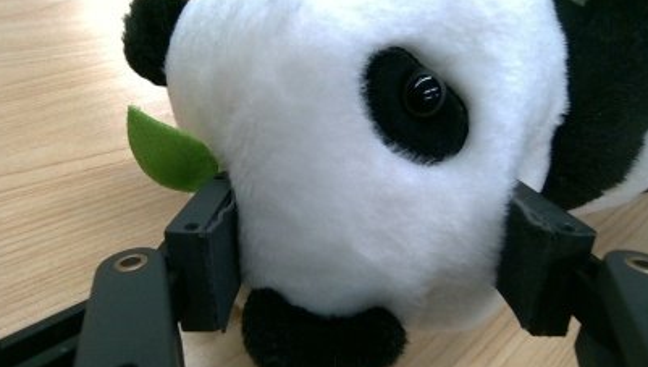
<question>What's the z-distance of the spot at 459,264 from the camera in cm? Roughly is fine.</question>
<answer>9cm</answer>
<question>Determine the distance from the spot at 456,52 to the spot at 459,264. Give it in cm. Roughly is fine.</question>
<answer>5cm</answer>
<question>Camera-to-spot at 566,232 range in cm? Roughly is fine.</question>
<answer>7cm</answer>
